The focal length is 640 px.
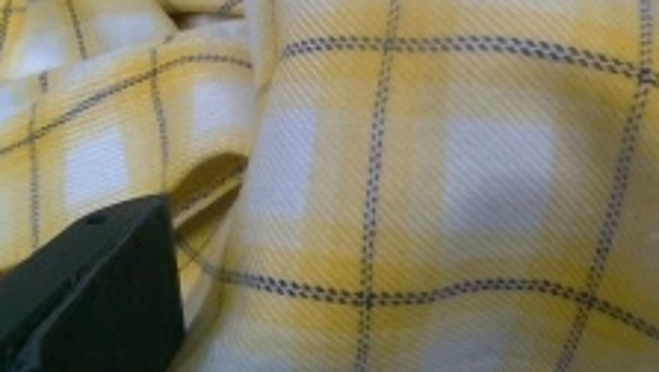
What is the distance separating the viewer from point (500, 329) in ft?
0.268

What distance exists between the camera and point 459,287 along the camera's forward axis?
0.077m

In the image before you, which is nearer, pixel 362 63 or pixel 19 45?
pixel 362 63

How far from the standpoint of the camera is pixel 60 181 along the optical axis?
13.0 centimetres

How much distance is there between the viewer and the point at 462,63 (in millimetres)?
72

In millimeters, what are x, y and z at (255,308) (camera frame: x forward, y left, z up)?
(78, 9, -15)

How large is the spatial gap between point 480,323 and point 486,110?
0.028 metres

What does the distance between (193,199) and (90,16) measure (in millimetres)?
65

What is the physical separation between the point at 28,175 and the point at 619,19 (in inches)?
4.49

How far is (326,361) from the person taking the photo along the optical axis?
0.080 m

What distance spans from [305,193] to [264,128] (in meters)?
0.011

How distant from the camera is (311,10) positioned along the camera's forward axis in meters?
0.079

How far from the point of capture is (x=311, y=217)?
75 mm

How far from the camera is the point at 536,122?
0.072m

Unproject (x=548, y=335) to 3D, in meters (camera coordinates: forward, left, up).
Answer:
(0.082, -0.029, -0.020)

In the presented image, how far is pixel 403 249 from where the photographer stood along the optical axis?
74 mm

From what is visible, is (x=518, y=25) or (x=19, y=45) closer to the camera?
(x=518, y=25)

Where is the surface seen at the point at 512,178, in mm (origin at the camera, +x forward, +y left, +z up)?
(72, -21, 1)

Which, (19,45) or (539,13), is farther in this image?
(19,45)

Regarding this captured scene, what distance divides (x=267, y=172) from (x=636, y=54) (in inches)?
1.78

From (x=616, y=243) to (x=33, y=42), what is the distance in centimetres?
15.7
